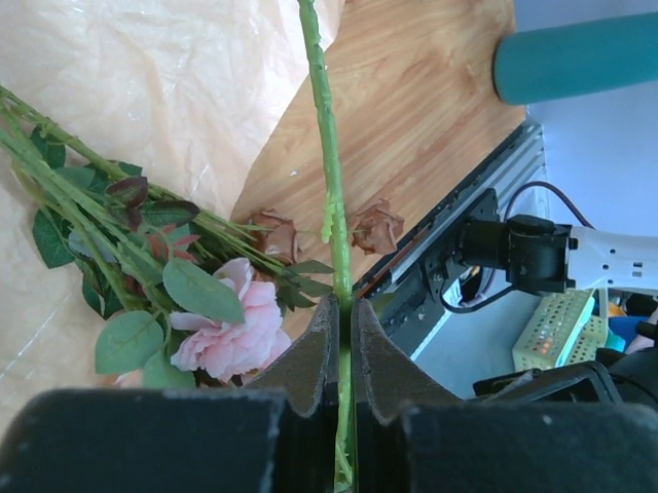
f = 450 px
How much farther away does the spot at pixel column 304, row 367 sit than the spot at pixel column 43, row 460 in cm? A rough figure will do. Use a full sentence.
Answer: The distance from the camera to the spot at pixel column 304, row 367 exceeds that to the spot at pixel column 43, row 460 by 5 cm.
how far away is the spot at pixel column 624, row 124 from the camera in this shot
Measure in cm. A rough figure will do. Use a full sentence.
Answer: The distance from the camera to the spot at pixel column 624, row 124 comes out to 68 cm.
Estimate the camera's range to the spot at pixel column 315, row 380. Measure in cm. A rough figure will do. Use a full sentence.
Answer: From the lens, the spot at pixel column 315, row 380 is about 8 cm away.
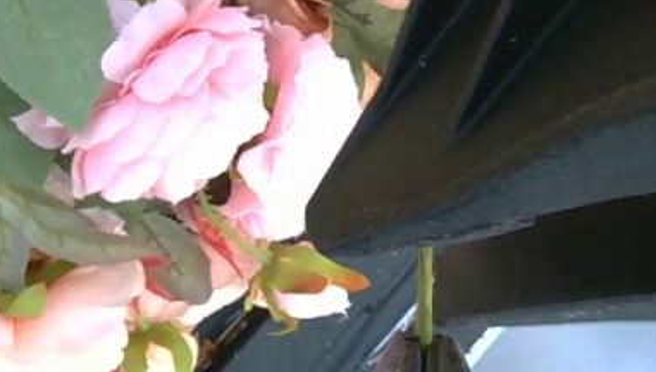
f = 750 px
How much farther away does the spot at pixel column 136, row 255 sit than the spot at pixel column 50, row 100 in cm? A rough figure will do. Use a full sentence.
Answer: The distance from the camera to the spot at pixel column 136, row 255 exceeds that to the spot at pixel column 50, row 100 by 3 cm.
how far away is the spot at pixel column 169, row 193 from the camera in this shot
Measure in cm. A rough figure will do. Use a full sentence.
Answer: The distance from the camera to the spot at pixel column 169, row 193 comes out to 22 cm.
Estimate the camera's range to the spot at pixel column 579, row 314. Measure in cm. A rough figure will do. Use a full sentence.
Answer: From the lens, the spot at pixel column 579, row 314 is about 12 cm away.
